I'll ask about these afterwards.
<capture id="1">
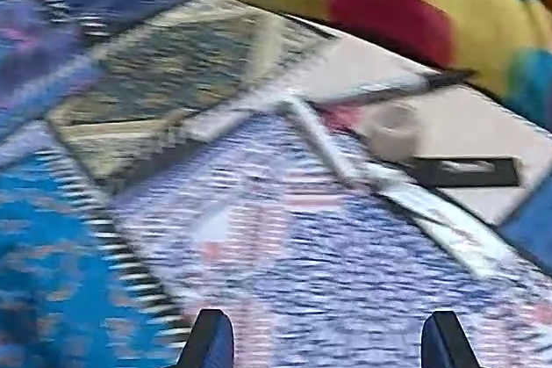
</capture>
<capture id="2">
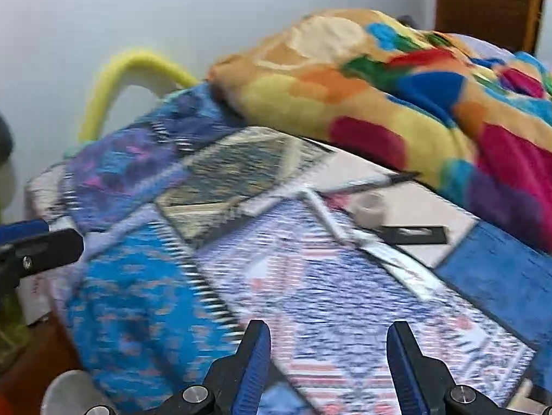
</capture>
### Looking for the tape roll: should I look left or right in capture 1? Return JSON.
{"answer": "right"}

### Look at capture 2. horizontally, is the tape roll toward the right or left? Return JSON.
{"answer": "right"}

